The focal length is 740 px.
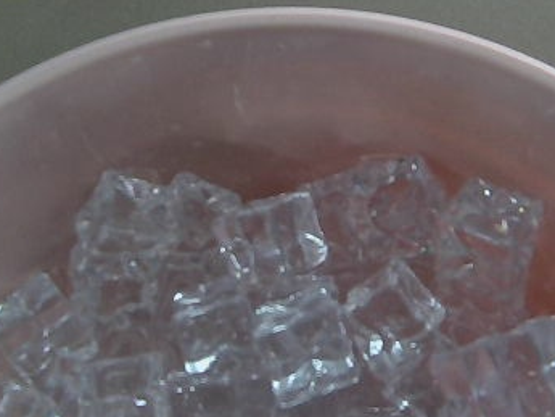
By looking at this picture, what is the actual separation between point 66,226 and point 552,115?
113 mm

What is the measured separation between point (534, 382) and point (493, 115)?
6.6cm

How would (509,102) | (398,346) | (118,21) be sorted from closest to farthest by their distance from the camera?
(509,102) → (398,346) → (118,21)

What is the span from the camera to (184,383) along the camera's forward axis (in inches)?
7.22

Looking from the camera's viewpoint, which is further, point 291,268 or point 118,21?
point 118,21

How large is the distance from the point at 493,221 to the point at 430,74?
4.9 centimetres

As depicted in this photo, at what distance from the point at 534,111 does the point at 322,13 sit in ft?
0.14

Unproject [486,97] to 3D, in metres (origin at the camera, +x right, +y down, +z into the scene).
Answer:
(0.039, -0.021, 0.137)

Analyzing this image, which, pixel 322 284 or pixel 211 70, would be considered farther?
pixel 322 284

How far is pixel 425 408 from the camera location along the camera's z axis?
17.5 centimetres

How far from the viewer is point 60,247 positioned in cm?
18.3

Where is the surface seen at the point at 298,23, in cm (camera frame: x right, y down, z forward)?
(0.4, -3.2, 12.9)

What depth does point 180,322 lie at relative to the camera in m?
0.18

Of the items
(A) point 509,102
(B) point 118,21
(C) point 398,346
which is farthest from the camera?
(B) point 118,21

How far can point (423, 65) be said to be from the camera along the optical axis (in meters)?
0.13

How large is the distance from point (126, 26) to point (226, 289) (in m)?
0.10

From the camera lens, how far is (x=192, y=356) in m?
0.18

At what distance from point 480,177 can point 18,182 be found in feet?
0.33

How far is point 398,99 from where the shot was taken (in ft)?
0.49

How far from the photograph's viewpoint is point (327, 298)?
179 mm

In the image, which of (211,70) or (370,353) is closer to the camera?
(211,70)

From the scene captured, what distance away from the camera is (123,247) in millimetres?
182

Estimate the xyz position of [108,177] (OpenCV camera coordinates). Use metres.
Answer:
(-0.039, -0.007, 0.173)
